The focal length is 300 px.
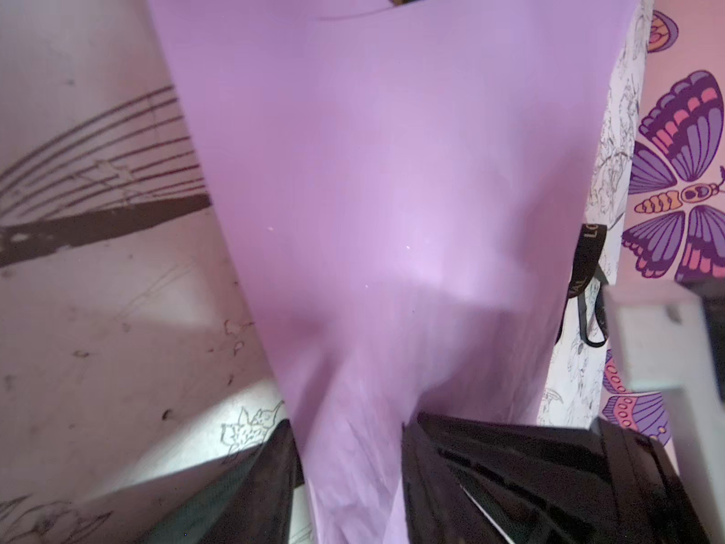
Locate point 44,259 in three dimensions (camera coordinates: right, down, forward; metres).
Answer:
(-0.076, -0.003, 0.069)

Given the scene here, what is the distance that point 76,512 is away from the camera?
0.079 metres

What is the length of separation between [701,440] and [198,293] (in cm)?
15.8

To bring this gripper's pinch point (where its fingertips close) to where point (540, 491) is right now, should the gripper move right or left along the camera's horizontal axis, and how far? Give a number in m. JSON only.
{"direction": "right", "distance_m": 0.075}

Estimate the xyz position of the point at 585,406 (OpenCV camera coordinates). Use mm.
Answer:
(335, 190, 483)

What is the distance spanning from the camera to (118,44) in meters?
0.072

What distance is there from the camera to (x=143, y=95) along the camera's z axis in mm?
77

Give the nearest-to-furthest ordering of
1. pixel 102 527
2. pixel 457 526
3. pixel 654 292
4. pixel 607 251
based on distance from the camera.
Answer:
pixel 457 526, pixel 102 527, pixel 654 292, pixel 607 251

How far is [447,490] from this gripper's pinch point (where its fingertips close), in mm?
36

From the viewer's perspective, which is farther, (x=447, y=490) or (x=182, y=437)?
(x=182, y=437)

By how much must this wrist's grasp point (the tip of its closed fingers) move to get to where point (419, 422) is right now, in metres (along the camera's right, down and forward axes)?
(0.034, 0.023, 0.065)

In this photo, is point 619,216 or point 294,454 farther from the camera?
point 619,216

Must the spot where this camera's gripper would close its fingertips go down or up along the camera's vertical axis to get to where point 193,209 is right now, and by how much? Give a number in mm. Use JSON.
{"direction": "up", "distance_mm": 67}

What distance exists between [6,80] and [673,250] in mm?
734

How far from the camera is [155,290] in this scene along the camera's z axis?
8.5cm

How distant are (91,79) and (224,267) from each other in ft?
0.178

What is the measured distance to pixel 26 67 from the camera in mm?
62

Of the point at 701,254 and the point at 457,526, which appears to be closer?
the point at 457,526

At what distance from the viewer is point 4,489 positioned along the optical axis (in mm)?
69

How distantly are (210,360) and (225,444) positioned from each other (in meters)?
0.030

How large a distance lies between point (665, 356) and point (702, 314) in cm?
1.5

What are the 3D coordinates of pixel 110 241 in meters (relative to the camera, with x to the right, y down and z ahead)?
(-0.066, -0.007, 0.077)

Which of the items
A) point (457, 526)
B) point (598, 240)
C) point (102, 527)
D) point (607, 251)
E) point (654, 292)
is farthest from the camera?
point (607, 251)

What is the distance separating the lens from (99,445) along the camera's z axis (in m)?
0.081

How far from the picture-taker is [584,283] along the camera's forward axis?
31.1 centimetres

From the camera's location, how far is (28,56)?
6.2 centimetres
